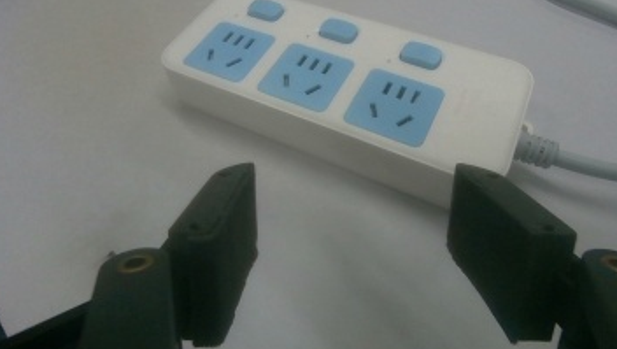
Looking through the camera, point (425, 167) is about 148 millimetres away.
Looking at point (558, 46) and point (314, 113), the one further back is point (558, 46).
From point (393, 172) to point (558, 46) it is 140 millimetres.
